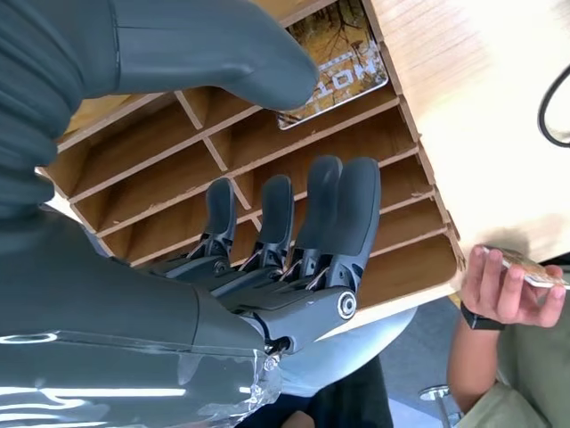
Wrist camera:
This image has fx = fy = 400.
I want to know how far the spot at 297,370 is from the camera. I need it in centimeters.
99 cm
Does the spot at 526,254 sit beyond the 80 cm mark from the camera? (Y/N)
N
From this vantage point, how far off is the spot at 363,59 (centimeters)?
18 cm
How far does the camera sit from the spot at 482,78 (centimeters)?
29 cm
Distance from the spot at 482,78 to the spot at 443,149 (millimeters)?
70 mm
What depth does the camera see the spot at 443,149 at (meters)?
0.34 m
